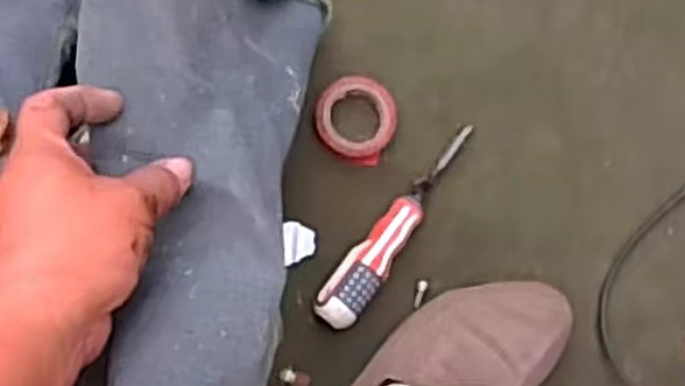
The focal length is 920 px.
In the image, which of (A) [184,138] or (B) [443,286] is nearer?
(A) [184,138]

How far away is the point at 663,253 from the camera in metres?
0.749

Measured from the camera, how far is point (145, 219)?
40.5 cm

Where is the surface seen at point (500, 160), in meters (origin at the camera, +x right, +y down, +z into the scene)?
(0.126, -0.026, 0.751)

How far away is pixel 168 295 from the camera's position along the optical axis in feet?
1.446

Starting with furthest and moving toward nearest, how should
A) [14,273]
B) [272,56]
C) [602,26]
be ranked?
[602,26] → [272,56] → [14,273]

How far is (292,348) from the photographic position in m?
0.704

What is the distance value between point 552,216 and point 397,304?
5.73 inches

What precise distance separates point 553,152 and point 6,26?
1.423 ft

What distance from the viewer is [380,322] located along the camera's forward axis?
706 mm

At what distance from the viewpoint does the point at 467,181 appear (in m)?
0.746

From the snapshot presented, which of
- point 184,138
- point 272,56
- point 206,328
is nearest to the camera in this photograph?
point 206,328

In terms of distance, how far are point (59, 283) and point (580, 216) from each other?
0.484 m

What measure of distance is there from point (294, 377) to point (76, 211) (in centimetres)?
33.7

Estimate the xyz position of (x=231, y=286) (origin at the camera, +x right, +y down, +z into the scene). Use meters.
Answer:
(-0.054, 0.045, 0.442)

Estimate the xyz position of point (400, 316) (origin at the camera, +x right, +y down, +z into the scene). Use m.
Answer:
(0.044, 0.095, 0.708)

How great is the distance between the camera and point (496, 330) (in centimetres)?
69.4

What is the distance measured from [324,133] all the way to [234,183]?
0.262m

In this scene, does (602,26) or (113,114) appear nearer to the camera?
(113,114)

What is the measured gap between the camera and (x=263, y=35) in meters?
0.638

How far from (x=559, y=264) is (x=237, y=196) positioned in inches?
14.31

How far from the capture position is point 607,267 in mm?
738

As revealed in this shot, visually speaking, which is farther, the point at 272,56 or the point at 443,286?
the point at 443,286
